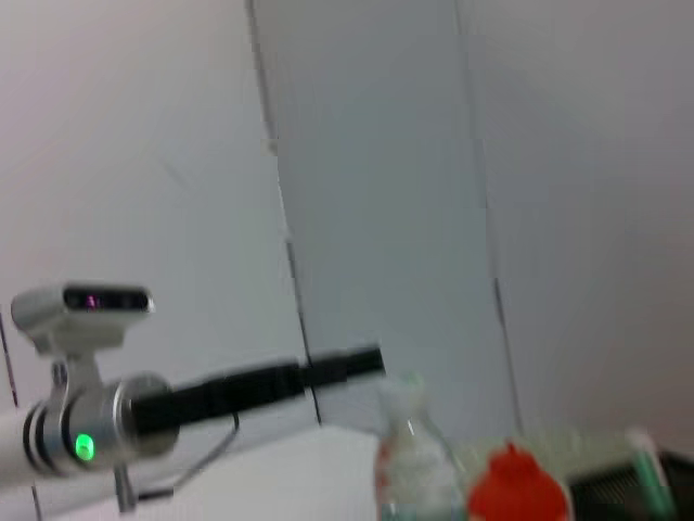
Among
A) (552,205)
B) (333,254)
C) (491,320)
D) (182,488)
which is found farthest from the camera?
(333,254)

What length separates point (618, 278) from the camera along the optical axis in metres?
0.583

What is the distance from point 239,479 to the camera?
0.838 metres

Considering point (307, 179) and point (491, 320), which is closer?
point (491, 320)

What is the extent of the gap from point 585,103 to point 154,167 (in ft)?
1.928

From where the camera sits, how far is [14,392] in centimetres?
81.3

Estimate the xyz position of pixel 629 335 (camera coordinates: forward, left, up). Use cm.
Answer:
(58.3, -24.2, -6.5)

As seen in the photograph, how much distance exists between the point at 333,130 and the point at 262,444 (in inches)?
18.43

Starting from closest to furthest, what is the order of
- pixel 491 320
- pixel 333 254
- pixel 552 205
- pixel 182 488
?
pixel 552 205 → pixel 491 320 → pixel 182 488 → pixel 333 254

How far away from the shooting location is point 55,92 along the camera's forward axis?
85.5 cm

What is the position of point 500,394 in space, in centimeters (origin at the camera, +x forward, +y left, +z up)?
(72.2, -16.0, -14.6)

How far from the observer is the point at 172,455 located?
91.1 cm

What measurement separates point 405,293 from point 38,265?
46.1 centimetres

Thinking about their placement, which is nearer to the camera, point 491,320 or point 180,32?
point 491,320

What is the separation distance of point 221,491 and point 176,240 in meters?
0.346

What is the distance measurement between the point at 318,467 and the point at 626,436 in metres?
0.386

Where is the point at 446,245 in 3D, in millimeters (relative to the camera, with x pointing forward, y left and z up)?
(754, -106, 18)

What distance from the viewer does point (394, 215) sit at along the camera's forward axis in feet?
2.695

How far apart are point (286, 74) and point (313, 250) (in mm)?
261

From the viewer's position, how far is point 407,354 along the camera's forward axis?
842 mm

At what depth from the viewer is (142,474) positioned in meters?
0.885

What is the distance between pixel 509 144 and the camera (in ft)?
2.162

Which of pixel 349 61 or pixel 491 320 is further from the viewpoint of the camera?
pixel 349 61
